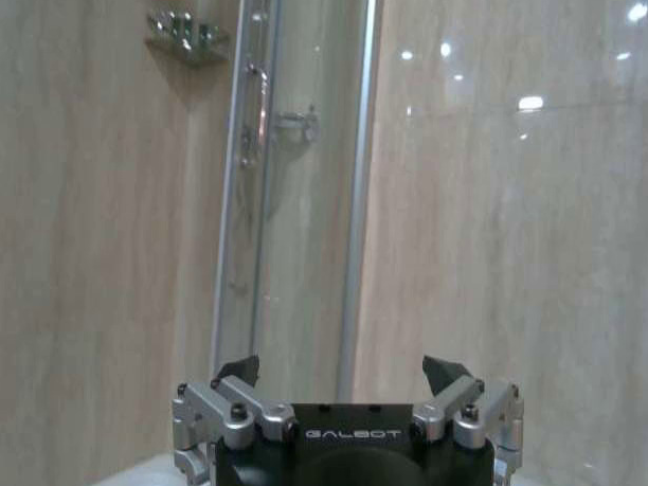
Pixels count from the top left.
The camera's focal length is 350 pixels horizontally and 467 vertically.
| nearer to lens (the point at (84,30) / the point at (485,35)) | The point at (485,35). |
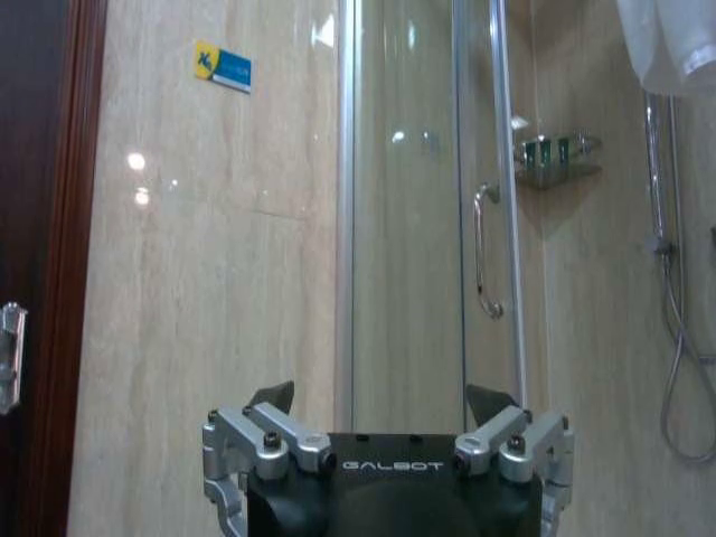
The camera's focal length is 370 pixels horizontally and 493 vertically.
| nearer to lens (the point at (657,414) / the point at (291,150)) | The point at (291,150). |
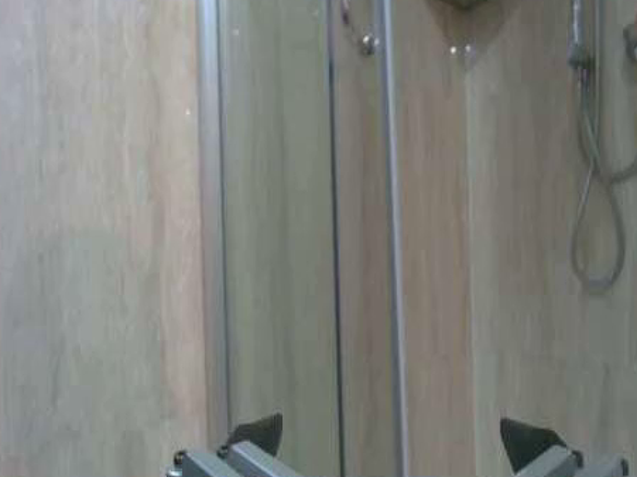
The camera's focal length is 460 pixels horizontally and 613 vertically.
| nearer to lens (the point at (490,124) / the point at (173,361)) | The point at (173,361). |
